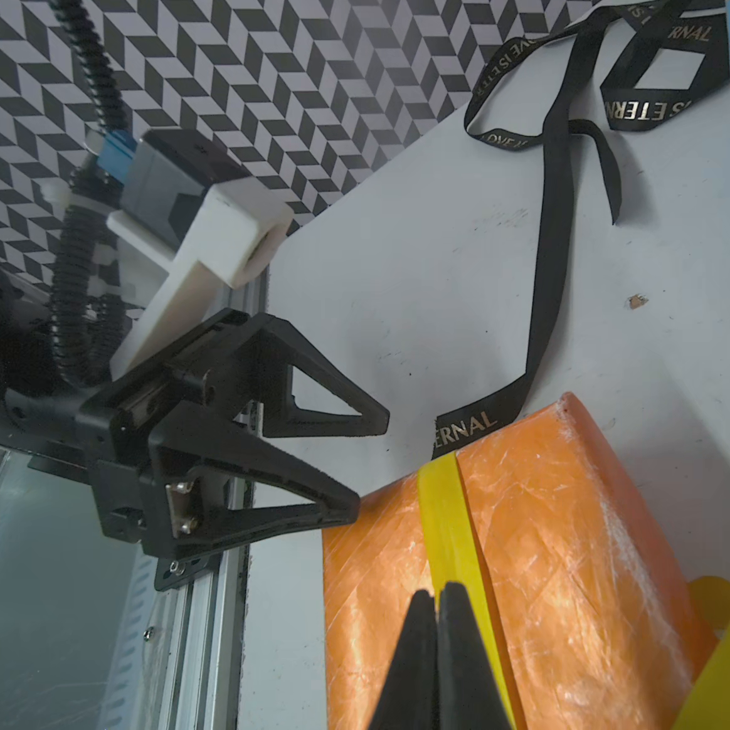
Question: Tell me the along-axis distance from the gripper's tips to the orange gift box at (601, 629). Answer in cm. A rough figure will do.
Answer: Close to 2 cm.

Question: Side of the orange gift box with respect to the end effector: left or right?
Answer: Right!

